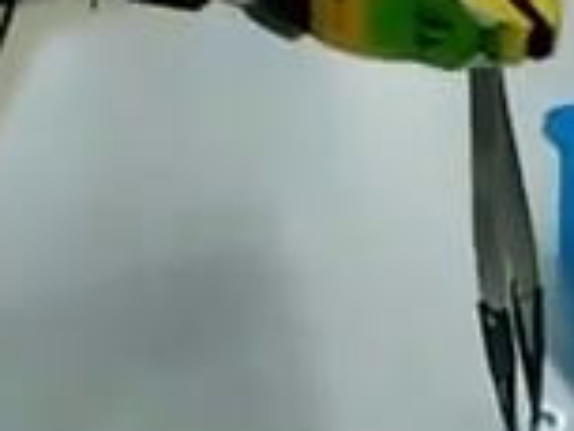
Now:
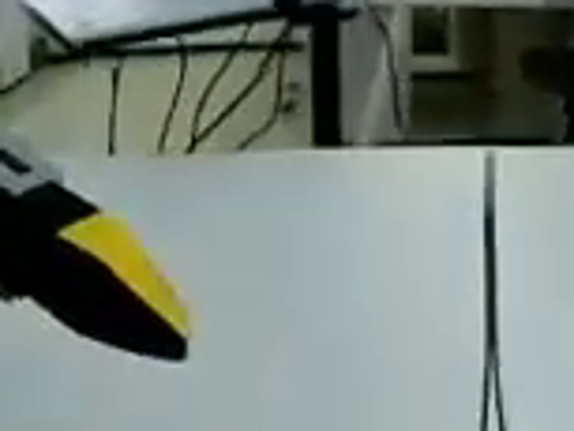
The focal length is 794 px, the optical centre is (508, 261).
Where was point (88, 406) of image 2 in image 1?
[249, 145]
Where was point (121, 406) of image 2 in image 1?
[282, 140]
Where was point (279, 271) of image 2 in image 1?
hidden
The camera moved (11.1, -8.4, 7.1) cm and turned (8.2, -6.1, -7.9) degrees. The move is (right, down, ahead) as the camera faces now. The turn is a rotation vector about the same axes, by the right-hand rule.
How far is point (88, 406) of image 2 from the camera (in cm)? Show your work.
Same point in image 1: (249, 145)
Lens distortion: too large to triangulate
Estimated depth ≈ 32.5 cm
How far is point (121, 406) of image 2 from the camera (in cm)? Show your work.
Same point in image 1: (282, 140)
Lens distortion: too large to triangulate
Estimated depth ≈ 32.9 cm
